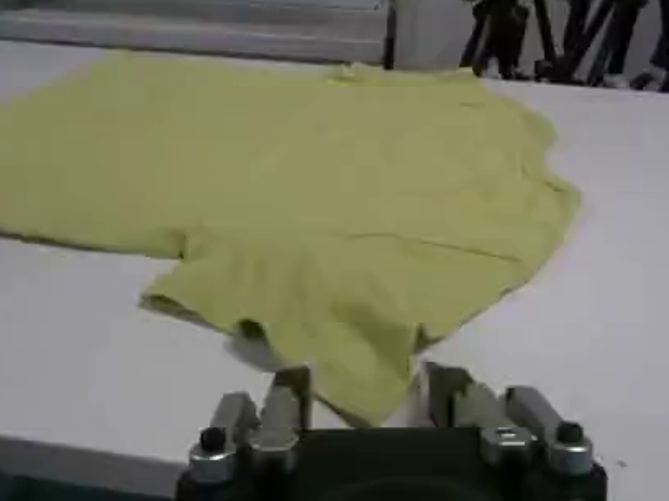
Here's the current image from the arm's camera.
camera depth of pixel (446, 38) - 152.8 cm
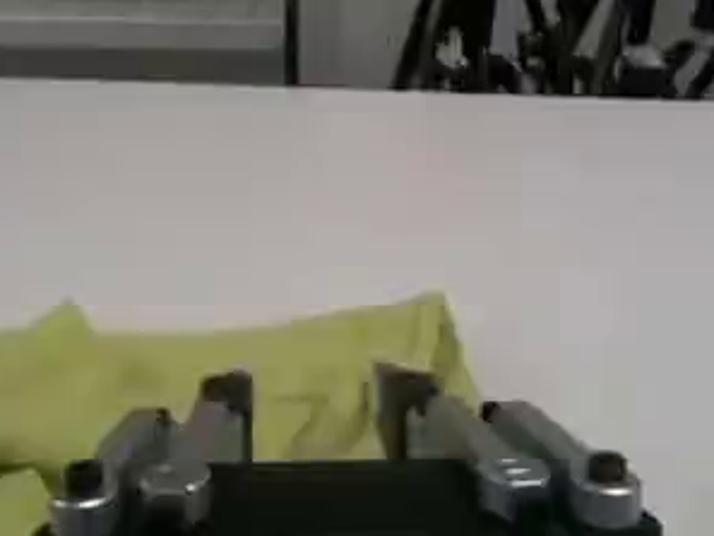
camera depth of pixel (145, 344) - 32.8 cm
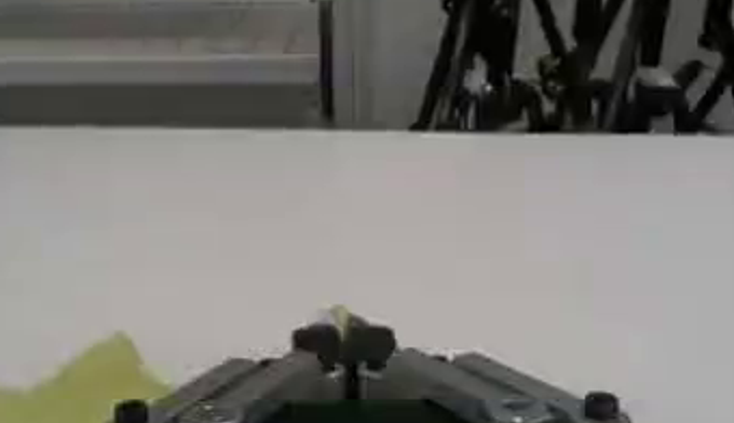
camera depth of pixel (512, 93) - 109.9 cm
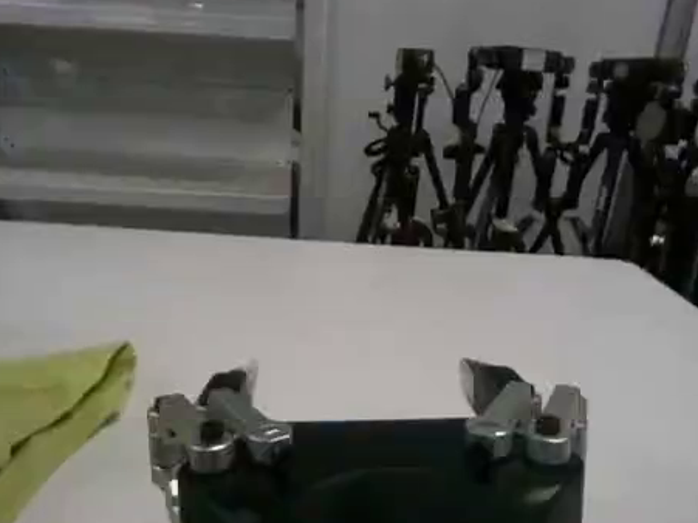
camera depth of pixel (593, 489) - 29.8 cm
